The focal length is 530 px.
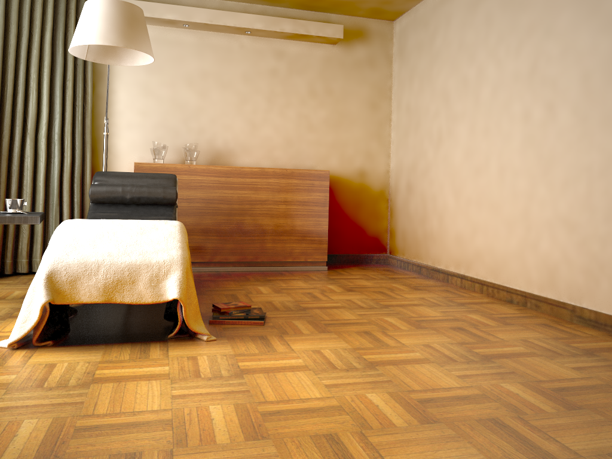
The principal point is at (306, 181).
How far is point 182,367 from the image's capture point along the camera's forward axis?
6.57 ft

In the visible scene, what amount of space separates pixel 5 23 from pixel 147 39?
1.65m

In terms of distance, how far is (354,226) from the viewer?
526cm

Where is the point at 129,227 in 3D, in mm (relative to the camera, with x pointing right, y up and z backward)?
(-863, -223, -2589)

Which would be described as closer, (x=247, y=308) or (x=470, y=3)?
(x=247, y=308)

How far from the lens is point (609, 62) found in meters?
2.77

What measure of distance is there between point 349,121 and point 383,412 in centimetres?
387

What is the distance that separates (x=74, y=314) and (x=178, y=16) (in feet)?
9.29

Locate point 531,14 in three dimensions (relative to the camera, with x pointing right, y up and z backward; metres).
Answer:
(1.44, 1.07, -3.38)

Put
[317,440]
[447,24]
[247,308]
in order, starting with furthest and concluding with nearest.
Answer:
1. [447,24]
2. [247,308]
3. [317,440]

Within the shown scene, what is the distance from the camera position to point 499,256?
11.8 feet

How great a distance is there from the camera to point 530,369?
2091 mm

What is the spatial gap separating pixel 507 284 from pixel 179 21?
3424mm

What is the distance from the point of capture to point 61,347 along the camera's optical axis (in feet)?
7.24

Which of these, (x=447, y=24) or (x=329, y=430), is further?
(x=447, y=24)

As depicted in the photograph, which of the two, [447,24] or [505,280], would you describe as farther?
[447,24]

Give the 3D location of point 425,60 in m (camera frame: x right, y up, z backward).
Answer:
(1.07, 1.09, -4.74)

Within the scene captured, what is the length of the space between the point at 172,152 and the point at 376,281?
2.16m

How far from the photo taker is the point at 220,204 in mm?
4472

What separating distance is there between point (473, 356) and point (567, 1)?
2.14 m

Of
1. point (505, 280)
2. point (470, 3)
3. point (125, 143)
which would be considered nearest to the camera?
point (505, 280)

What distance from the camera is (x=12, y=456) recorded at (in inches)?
51.2

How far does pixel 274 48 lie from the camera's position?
5074 mm
